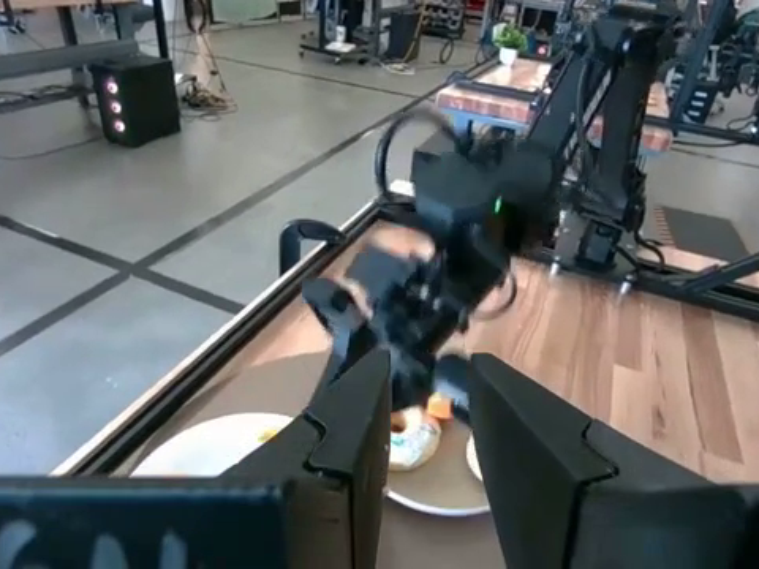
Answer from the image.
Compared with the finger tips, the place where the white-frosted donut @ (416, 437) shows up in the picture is lower.
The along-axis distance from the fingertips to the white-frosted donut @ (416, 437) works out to 300 mm.
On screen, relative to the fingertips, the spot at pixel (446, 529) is lower.
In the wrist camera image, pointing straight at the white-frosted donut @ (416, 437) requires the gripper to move down.
